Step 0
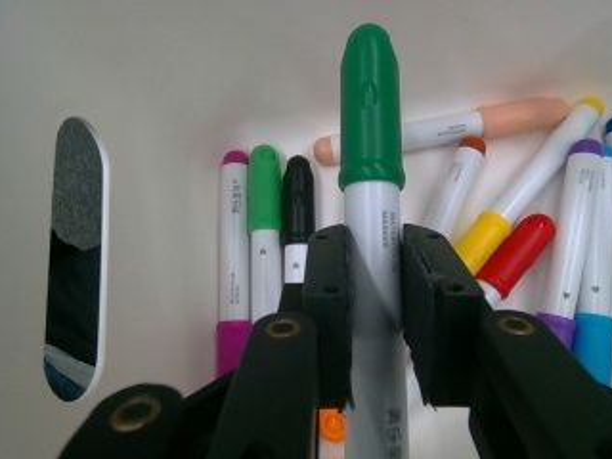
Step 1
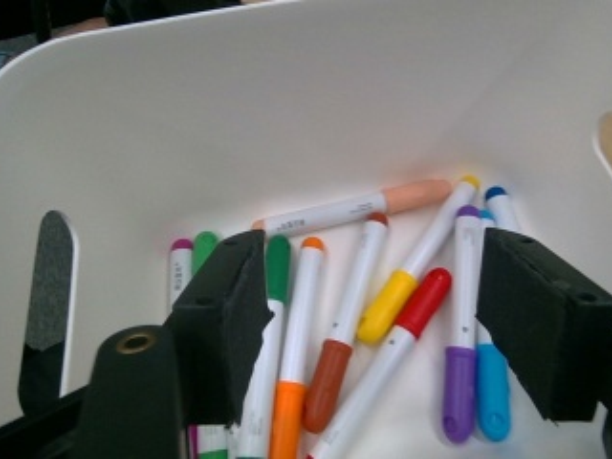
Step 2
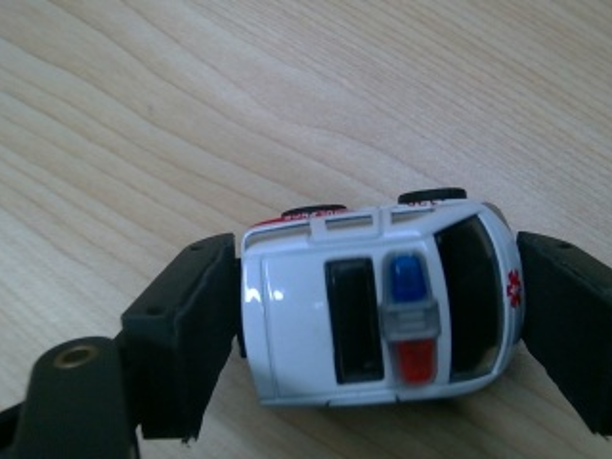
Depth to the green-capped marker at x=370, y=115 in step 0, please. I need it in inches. 4.1
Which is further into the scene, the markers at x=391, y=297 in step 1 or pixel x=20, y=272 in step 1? markers at x=391, y=297 in step 1
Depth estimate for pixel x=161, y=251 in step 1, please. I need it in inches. 10.3
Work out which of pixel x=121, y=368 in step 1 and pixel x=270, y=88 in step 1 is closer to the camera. pixel x=121, y=368 in step 1
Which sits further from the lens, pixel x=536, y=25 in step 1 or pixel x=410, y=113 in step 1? pixel x=410, y=113 in step 1
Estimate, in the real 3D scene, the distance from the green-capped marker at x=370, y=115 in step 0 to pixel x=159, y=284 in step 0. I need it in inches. 4.5
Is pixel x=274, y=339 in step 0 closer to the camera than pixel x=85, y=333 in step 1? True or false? True.
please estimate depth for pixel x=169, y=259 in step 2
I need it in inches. 4.7
